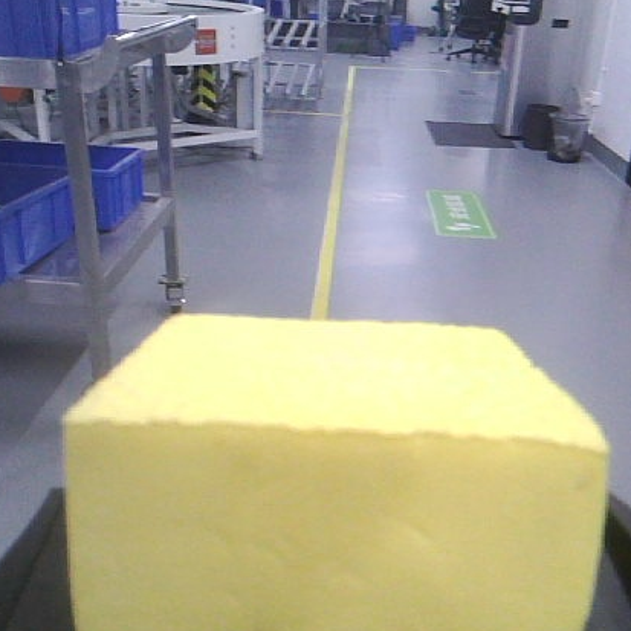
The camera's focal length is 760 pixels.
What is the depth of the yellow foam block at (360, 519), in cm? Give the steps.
Real span ≈ 5.4 cm
Opposite edges: (67, 519), (604, 519)
Span in pixels = 604 - 67 = 537 px
Distance = focal length × real span / span in pixels = 760 × 5.4 / 537 = 7.6 cm
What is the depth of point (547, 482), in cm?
7.5
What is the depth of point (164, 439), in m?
0.072
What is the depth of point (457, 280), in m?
2.817
